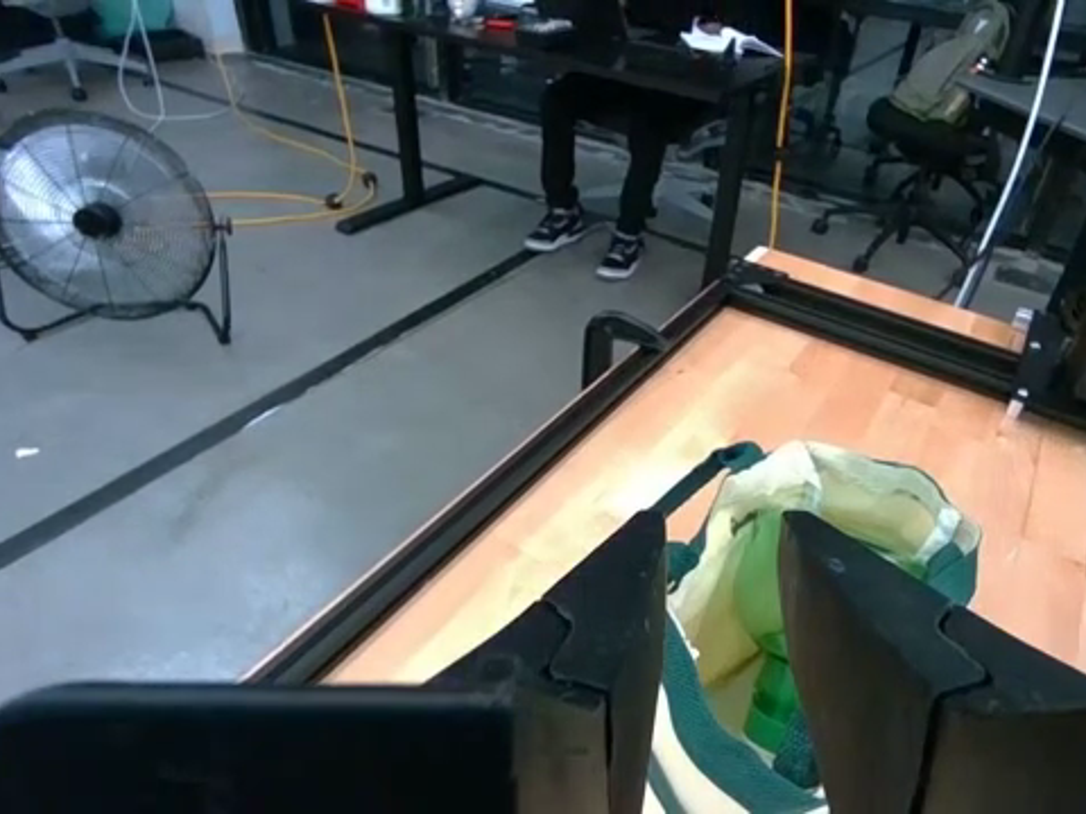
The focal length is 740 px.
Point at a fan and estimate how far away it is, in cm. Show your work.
Location: (105, 229)
Opposite edges: (103, 318), (105, 117)
Size in pixels = √((105 - 103)² + (318 - 117)²) = 201 px
True size ≈ 54.2 cm
Depth = focal length · true size / size in pixels = 740 · 54.2 / 201 = 199.5 cm
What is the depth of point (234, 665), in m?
1.334
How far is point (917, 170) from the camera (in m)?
3.400
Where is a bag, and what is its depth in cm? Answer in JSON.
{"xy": [928, 93], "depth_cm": 296.0}
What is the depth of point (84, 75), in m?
4.068
